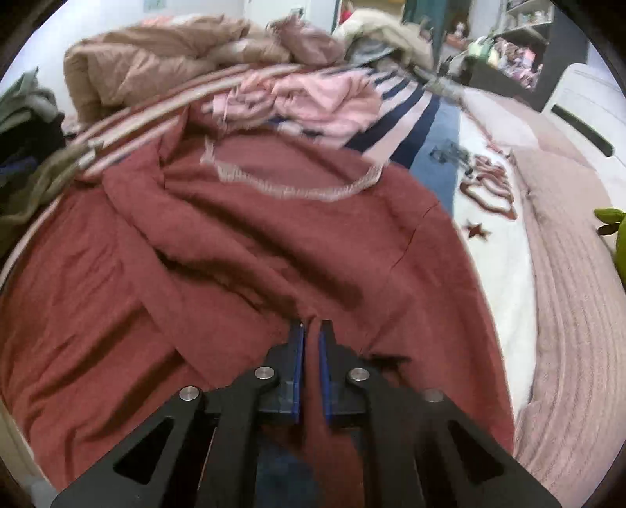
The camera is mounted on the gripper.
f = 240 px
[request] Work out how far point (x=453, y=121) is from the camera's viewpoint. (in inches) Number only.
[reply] 18
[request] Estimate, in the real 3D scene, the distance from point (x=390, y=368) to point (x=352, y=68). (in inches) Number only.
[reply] 43
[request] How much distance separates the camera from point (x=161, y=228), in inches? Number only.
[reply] 6
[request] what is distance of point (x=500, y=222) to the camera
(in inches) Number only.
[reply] 9
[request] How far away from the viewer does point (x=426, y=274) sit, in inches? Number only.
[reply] 6
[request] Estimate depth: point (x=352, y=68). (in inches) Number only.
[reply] 29
